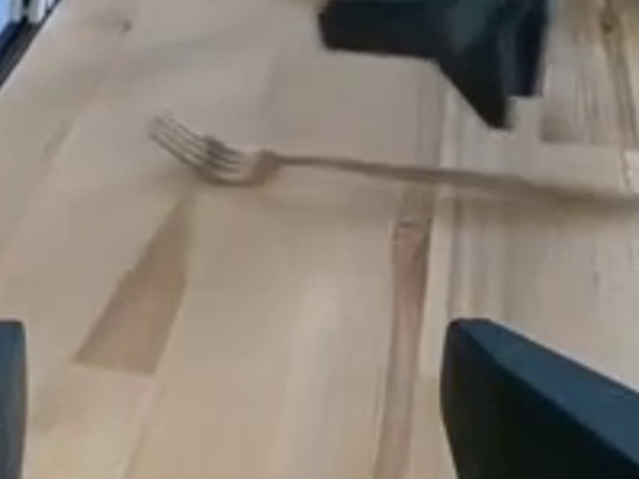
the shiny metal fork located at (390, 171) observed depth (centimeters): 48.2
farther from lens, the spot at pixel (486, 461) or the spot at pixel (370, 207): spot at pixel (370, 207)
the shiny metal fork located at (390, 171) to the spot at pixel (470, 4) dist (centimeters): 11.7
the spot at pixel (43, 255) depth (from camera) (centimeters): 43.5
distance the spot at pixel (370, 207) to the spot at pixel (43, 255) (centimeters): 14.4
the spot at pixel (290, 307) depth from viewpoint (centimeters): 41.7
the spot at pixel (409, 454) or the spot at pixel (521, 133) in front: spot at pixel (409, 454)
